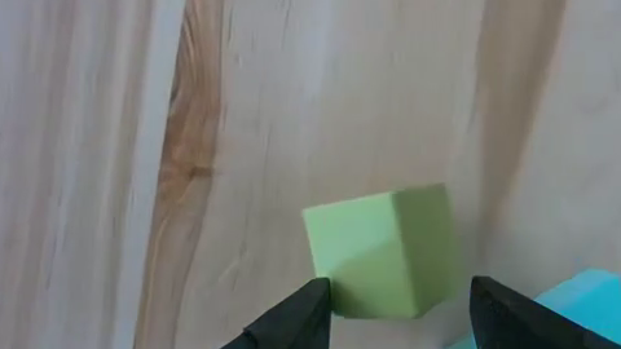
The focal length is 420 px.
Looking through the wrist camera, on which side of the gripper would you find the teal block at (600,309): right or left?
right
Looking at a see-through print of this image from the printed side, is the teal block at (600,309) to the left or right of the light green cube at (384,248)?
right
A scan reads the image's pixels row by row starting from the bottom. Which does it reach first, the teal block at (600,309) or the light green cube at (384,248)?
the teal block
